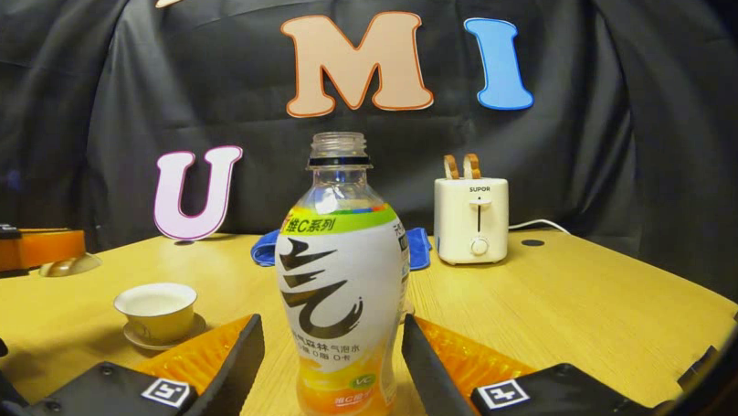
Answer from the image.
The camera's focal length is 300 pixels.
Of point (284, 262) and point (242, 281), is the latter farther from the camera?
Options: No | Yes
Yes
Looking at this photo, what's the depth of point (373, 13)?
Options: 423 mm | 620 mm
620 mm
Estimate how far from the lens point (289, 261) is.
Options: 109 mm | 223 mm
109 mm
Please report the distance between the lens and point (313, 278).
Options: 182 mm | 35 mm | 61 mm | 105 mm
105 mm
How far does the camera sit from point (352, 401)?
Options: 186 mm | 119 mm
119 mm
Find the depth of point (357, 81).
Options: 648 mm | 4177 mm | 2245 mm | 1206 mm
648 mm
